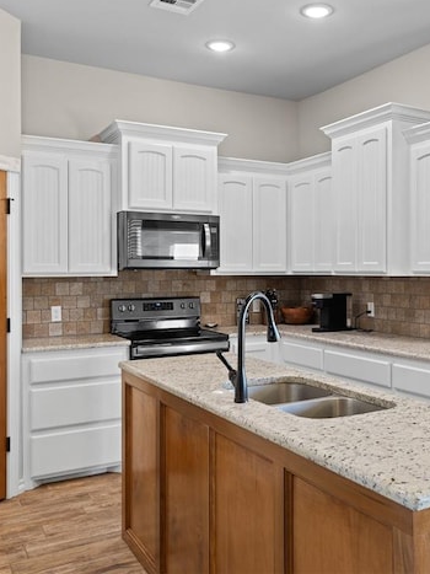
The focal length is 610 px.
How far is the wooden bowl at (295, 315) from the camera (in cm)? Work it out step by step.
Opposite edges: (281, 314), (313, 314)
Actual size ~ 28.1 cm
Apparent size = 313 - 281 = 32 px
Distance from the camera = focal length * actual size / apparent size = 610 * 28.1 / 32 = 535.7 cm
